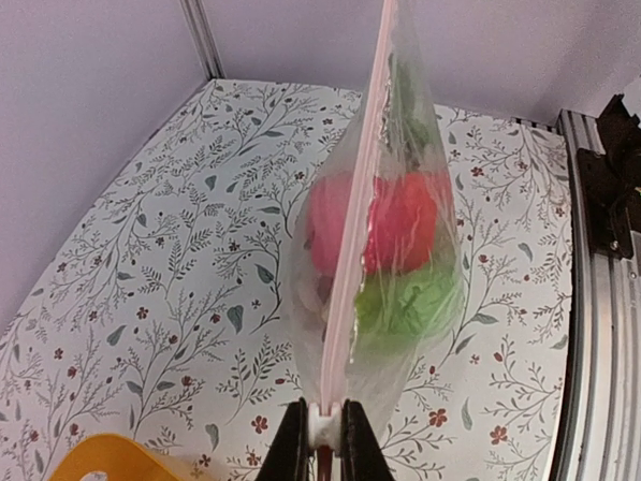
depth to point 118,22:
48.7 centimeters
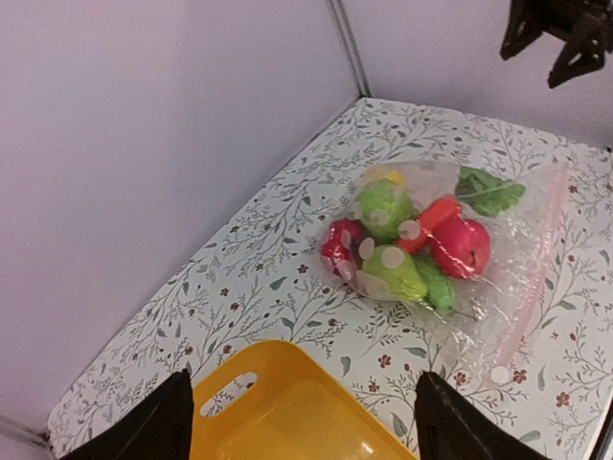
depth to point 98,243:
49.8 centimeters
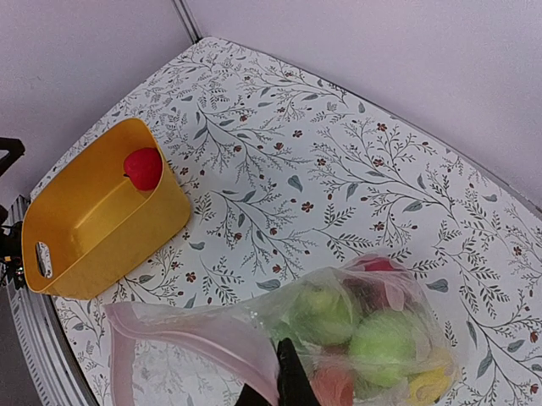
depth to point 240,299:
37.4 centimeters
